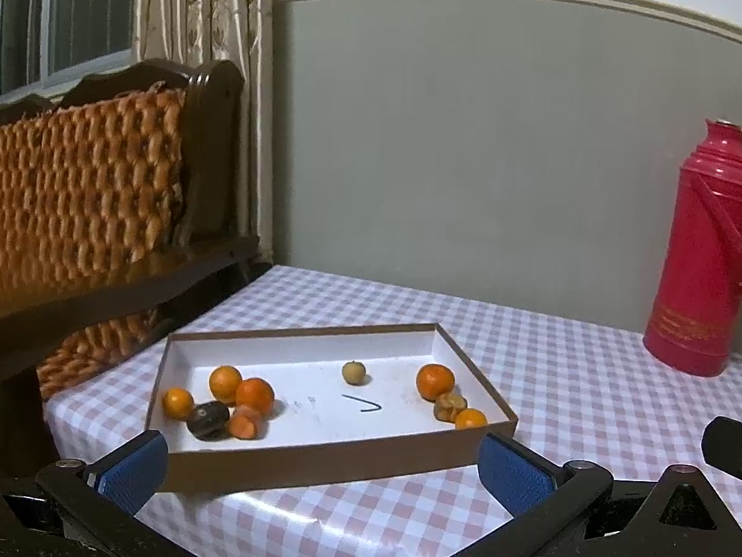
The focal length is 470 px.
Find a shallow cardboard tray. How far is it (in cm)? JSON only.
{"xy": [379, 442], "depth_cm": 37.5}
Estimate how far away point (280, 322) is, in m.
0.685
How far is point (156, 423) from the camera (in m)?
0.404
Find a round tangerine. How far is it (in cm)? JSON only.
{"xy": [435, 379], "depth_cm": 49.0}
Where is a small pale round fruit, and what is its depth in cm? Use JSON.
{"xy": [354, 373], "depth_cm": 52.0}
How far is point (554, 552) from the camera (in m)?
0.062
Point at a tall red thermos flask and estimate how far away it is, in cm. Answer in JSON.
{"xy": [722, 202], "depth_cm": 45.2}
